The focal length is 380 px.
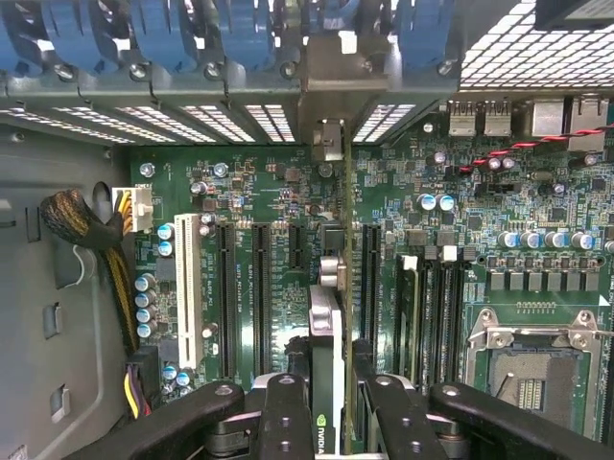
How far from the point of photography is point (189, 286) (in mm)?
207

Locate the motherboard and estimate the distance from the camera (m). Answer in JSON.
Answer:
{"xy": [538, 221], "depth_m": 0.208}

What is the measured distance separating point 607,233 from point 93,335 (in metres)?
0.281

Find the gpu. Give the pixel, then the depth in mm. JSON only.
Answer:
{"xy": [326, 355], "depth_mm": 130}

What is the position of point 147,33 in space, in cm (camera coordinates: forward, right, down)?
(8.6, -3.7, -4.7)

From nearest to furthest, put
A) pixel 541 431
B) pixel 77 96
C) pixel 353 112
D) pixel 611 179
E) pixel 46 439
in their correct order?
pixel 541 431, pixel 77 96, pixel 353 112, pixel 46 439, pixel 611 179

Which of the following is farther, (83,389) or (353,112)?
(83,389)

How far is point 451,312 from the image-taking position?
0.698 feet

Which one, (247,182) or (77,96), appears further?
(247,182)

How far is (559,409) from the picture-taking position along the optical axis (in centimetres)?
21.8

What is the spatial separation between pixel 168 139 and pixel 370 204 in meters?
0.111

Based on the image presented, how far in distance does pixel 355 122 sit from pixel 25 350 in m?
0.156

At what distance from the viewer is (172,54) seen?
91 millimetres

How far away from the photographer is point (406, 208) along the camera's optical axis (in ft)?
0.688

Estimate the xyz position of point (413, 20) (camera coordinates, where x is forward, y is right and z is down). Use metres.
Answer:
(0.083, 0.024, -0.047)

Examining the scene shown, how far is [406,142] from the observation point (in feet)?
0.677

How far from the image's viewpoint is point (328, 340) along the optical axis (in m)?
0.131

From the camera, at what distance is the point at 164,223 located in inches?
8.38

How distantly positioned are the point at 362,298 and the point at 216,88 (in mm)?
145
